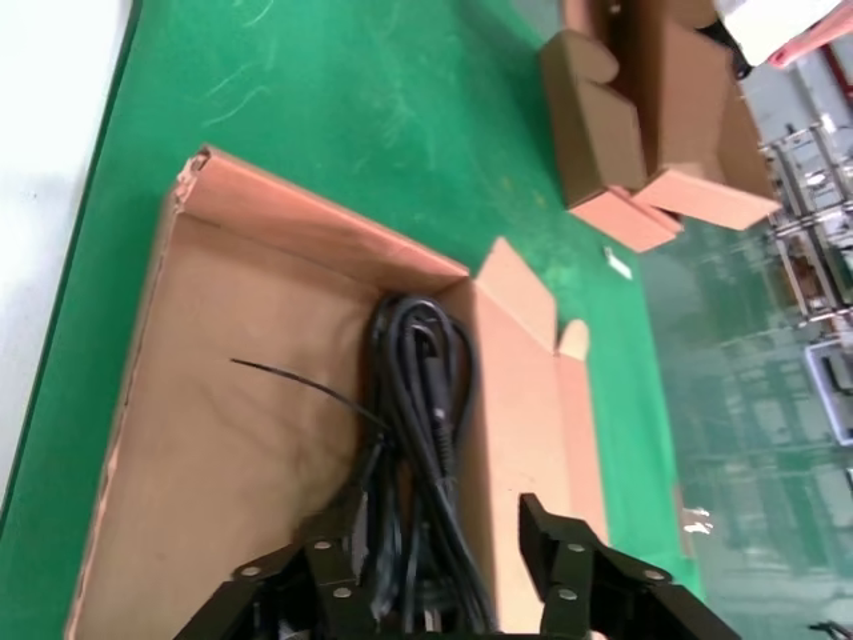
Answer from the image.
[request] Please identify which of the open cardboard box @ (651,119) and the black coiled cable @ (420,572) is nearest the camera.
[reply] the black coiled cable
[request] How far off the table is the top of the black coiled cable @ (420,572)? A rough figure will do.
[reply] 6cm
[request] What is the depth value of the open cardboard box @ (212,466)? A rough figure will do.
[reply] 24cm
